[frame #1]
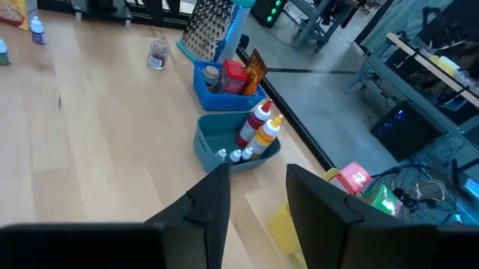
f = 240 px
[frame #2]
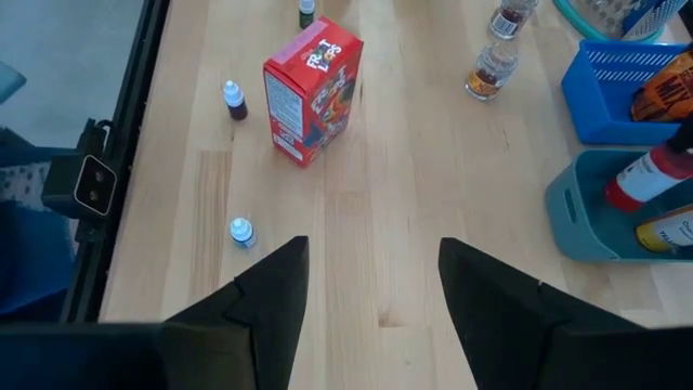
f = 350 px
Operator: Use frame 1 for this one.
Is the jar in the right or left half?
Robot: left
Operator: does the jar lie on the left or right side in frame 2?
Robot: right
